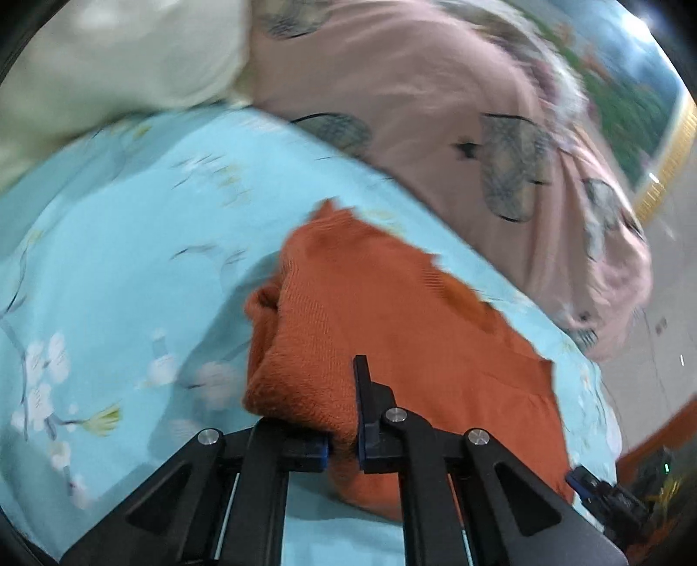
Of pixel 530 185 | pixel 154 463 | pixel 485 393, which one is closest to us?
pixel 154 463

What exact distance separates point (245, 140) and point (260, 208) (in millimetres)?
156

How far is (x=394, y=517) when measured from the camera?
13.9 cm

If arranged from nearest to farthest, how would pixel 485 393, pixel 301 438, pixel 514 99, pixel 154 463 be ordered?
1. pixel 301 438
2. pixel 154 463
3. pixel 485 393
4. pixel 514 99

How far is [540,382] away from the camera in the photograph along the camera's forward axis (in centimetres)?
33.2

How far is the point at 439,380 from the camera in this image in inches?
9.29

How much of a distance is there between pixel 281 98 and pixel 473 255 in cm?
48.8

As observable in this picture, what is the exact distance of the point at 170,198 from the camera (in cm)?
21.6

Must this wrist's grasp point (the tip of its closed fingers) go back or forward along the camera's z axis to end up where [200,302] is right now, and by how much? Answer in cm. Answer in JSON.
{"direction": "forward", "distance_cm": 4.9}

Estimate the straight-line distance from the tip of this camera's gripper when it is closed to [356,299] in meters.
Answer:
0.115

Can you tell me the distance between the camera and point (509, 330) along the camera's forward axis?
0.373 m

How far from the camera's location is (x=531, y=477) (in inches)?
1.73

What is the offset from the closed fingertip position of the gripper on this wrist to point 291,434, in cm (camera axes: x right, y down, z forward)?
(-1.5, 0.7, -6.1)

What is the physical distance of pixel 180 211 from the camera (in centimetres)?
21.4

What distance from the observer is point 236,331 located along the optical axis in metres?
0.183

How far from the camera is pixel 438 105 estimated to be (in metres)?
0.354

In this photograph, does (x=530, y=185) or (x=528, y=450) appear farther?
(x=530, y=185)

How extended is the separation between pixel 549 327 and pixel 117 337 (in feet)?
2.474

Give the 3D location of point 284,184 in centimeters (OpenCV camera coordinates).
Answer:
(-7.5, -13.7, 31.6)

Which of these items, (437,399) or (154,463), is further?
(437,399)

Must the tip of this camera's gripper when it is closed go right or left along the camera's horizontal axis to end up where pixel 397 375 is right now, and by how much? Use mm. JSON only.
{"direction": "right", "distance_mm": 44}

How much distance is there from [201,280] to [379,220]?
0.268m

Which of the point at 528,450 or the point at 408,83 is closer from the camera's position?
the point at 528,450

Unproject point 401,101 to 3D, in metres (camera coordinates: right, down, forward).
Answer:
(0.099, -0.325, 0.366)

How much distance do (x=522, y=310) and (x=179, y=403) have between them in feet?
1.964

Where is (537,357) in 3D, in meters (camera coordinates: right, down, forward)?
(0.332, 0.112, 0.363)

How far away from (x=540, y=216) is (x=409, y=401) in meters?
0.470
